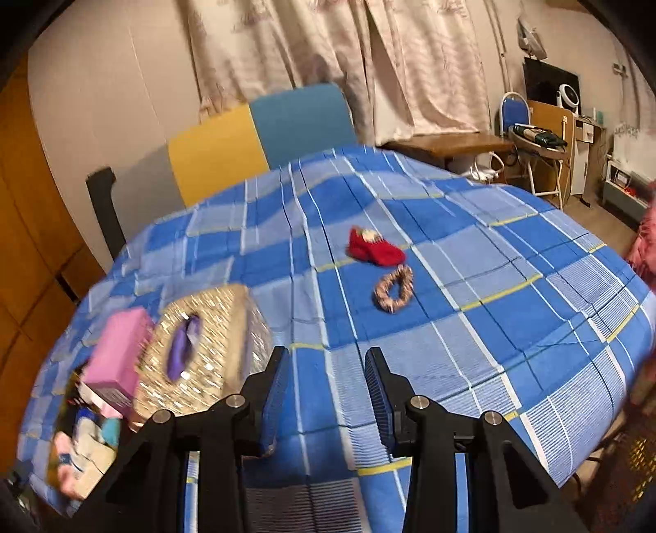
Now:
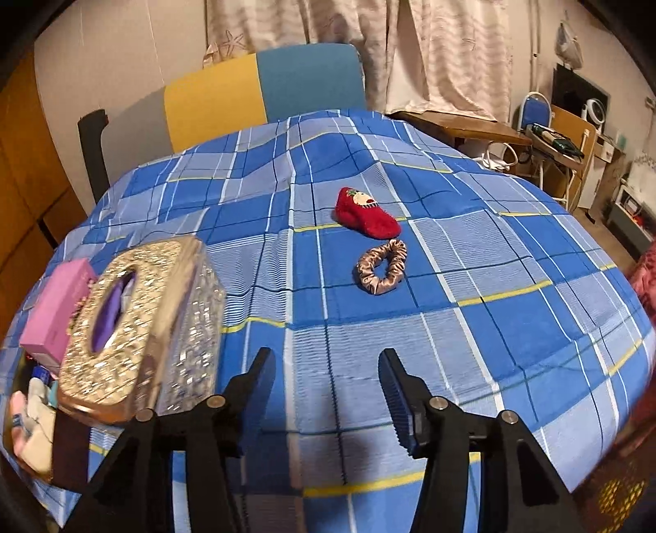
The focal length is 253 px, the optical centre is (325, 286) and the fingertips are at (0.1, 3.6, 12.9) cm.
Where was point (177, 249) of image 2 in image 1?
[230, 295]
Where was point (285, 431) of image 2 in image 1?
[334, 426]
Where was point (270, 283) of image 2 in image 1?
[305, 315]
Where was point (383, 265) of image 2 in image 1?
[395, 288]
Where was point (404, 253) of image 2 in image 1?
[411, 275]
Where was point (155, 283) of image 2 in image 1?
[220, 323]
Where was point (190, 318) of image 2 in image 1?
[252, 348]
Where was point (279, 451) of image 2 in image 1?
[334, 443]
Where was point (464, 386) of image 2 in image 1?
[474, 372]
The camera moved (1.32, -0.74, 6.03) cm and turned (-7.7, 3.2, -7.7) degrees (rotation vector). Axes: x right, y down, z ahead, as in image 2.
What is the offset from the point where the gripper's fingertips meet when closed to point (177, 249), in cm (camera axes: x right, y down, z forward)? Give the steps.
Same point in image 1: (230, 295)
Lens distortion: too large to triangulate
Depth ≈ 18.5 cm
Right of the camera ≈ -12.5 cm
Down from the camera ≈ -3.2 cm
From the fingertips = (right, down, depth) − fingertips = (-12.5, -3.2, 18.5) − (0.1, 3.6, 12.9) = (-12.6, -6.8, 5.6) cm
Would the fingertips close on that exact spot? no
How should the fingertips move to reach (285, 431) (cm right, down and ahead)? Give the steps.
Same point in image 1: (334, 426)
Lens distortion: large, but it mostly cancels out here
With the camera's turn undone = (334, 426) rotated by (7.7, -3.2, 7.7) degrees = (304, 384)
Shift in y = 384 − 431 = -47 px
Pixels from centre = 384 − 286 = 98 px
Depth = (focal length × move down − pixels from centre × move ahead) / shift = (253 × (-0.74) − 98 × 6.03) / (-47) = (-187.22 − 590.94) / (-47) = -778.16 / (-47) = 16.6 cm
Right of the camera ≈ -3.1 cm
Down from the camera ≈ 10.9 cm
From the fingertips = (right, down, depth) − fingertips = (-3.1, 10.9, 16.6) − (0.1, 3.6, 12.9) = (-3.2, 7.3, 3.7) cm
Would the fingertips close on that exact spot? no
